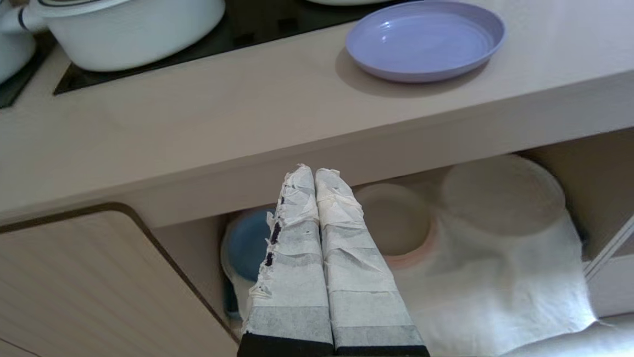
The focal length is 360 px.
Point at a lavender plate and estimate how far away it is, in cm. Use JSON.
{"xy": [418, 42], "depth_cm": 49.7}
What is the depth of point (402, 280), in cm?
73.4
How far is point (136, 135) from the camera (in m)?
0.489
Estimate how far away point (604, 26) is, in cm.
45.1
